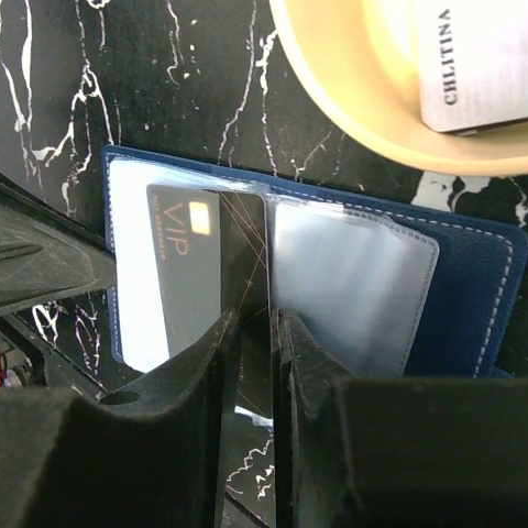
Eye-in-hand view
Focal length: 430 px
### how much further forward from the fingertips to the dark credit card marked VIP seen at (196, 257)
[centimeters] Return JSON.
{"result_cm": 2.3}

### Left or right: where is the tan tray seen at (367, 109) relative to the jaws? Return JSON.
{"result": "right"}

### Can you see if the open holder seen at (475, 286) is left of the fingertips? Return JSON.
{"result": false}

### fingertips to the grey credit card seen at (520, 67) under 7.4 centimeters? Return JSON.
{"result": false}

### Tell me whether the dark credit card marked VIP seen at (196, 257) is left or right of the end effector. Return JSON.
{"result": "left"}

